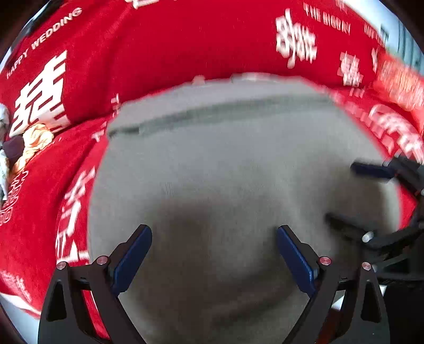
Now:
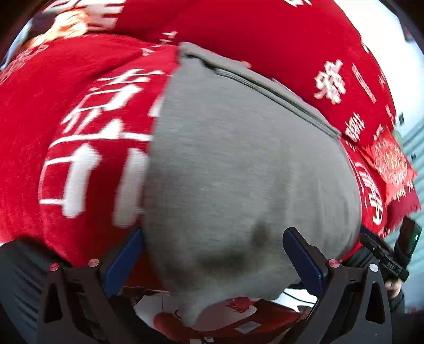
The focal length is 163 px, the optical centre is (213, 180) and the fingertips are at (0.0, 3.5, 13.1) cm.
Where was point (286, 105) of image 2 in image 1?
[232, 115]
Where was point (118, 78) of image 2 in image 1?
[72, 191]
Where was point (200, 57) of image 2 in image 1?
[118, 129]
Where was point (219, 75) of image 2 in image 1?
[142, 136]
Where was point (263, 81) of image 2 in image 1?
[192, 106]
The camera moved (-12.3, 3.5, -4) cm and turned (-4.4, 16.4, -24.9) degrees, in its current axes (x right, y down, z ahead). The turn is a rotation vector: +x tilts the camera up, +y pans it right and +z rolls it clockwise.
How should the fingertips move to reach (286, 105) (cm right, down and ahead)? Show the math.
Match in image 1: (232, 115)
Lens distortion: too large to triangulate
Depth ≈ 25.0 cm
Right of the camera ≈ 13.1 cm
Down from the camera ≈ -13.6 cm
From the fingertips = (right, down, depth) - fingertips = (13.1, -13.6, 25.0) - (0.0, 3.5, 13.1) = (13.1, -17.1, 11.9) cm
Between the fingers? no
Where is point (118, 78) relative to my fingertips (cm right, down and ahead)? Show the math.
Match in image 1: (72, 191)
Lens distortion: too large to triangulate
Depth ≈ 15.0 cm
Right of the camera ≈ -12.0 cm
Down from the camera ≈ -12.9 cm
From the fingertips = (right, down, depth) - fingertips = (-12.0, -12.9, 15.0) - (0.0, 3.5, 13.1) = (-12.0, -16.4, 1.9) cm
Between the fingers? no
